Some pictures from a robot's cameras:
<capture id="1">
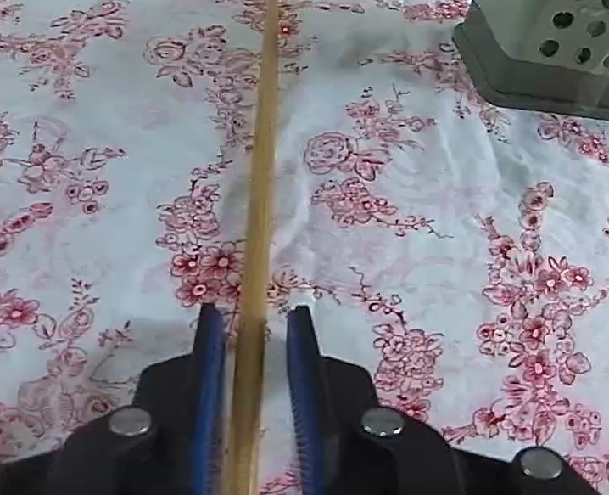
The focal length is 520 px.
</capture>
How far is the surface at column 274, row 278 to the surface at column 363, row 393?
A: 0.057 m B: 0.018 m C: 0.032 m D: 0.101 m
A: 0.057 m
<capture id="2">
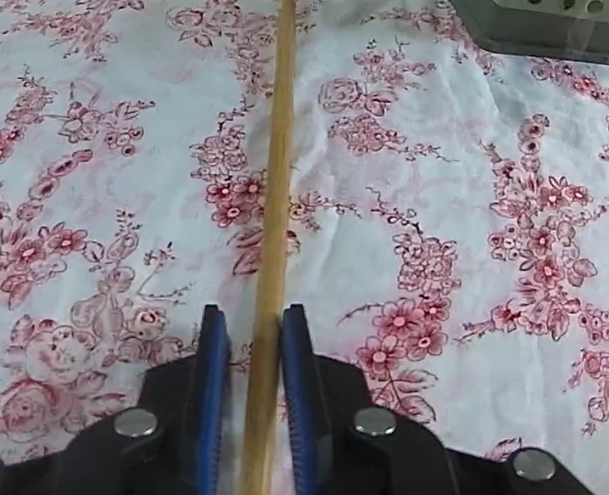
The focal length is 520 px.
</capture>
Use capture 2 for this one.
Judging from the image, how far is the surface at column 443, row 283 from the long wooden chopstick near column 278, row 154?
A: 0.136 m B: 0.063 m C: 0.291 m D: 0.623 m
B: 0.063 m
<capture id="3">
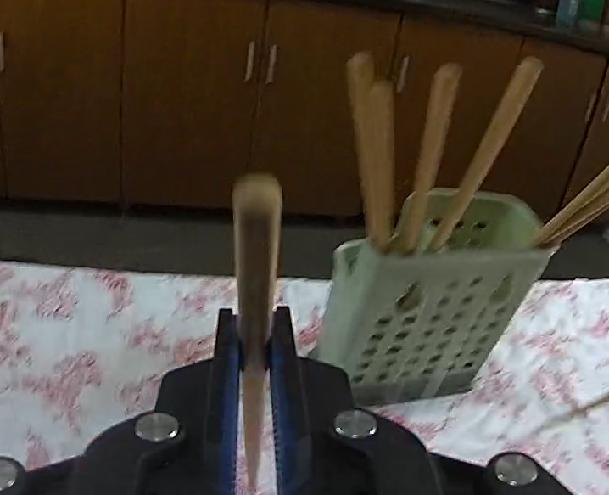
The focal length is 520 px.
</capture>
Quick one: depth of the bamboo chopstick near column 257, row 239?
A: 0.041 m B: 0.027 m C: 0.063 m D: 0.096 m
D: 0.096 m
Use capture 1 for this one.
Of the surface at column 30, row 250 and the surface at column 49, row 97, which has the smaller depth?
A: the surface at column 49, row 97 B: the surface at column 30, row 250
B: the surface at column 30, row 250
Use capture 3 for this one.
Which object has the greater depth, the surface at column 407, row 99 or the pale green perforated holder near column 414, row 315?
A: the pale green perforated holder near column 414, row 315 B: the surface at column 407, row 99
B: the surface at column 407, row 99
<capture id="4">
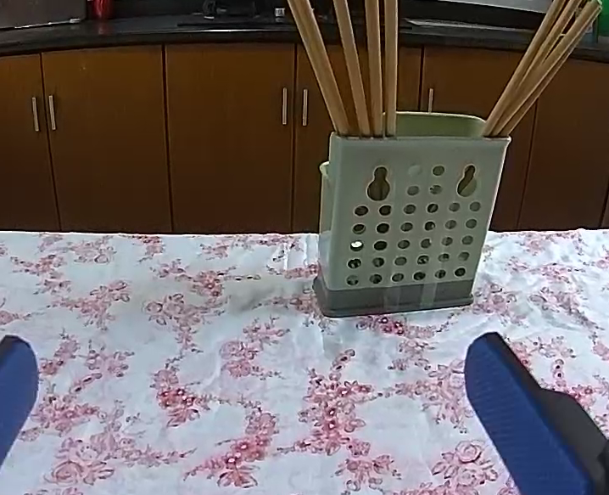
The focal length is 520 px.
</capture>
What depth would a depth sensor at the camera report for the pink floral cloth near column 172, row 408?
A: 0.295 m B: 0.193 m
A: 0.295 m
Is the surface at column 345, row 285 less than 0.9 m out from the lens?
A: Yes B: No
A: Yes
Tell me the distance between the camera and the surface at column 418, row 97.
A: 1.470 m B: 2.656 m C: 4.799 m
A: 1.470 m
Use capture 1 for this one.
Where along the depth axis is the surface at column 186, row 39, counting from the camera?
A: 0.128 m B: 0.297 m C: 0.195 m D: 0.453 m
C: 0.195 m
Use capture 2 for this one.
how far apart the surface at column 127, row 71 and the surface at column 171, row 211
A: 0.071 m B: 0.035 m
A: 0.071 m
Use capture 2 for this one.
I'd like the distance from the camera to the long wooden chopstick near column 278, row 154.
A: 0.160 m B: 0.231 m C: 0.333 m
A: 0.160 m
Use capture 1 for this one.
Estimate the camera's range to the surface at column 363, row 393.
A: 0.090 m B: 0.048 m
A: 0.090 m
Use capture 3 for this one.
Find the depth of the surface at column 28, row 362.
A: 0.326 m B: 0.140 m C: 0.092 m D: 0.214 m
A: 0.326 m
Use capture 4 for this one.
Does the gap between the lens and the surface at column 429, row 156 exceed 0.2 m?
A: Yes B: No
A: Yes
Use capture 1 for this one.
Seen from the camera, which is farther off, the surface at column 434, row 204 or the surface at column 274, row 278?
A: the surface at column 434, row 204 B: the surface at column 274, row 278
A: the surface at column 434, row 204
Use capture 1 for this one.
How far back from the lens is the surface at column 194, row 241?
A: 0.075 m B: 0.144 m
B: 0.144 m
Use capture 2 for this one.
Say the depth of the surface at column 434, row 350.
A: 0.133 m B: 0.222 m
A: 0.133 m
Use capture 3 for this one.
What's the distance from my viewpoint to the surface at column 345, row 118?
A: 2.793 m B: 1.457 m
B: 1.457 m
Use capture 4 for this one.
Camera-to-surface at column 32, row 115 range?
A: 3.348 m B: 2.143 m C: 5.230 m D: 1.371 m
D: 1.371 m
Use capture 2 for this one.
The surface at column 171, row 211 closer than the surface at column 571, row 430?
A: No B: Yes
A: No
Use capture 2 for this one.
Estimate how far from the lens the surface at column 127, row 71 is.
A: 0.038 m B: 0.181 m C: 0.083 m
B: 0.181 m
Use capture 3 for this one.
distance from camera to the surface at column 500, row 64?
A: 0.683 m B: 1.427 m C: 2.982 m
B: 1.427 m
